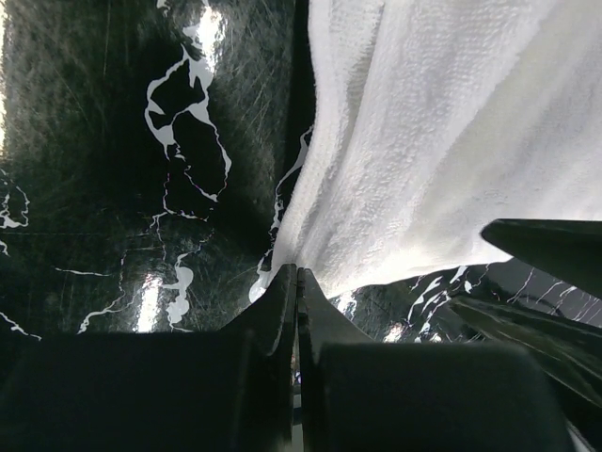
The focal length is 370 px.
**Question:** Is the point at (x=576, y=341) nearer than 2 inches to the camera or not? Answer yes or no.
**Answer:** No

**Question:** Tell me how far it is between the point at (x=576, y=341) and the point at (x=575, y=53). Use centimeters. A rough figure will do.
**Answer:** ~12 centimeters

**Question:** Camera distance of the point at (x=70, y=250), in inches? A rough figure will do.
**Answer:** ~4 inches

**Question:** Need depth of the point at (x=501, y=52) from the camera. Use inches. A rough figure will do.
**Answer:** ~5 inches

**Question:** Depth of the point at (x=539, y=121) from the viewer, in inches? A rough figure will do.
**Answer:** ~7 inches

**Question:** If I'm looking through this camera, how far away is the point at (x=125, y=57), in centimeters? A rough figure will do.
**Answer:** ~9 centimeters

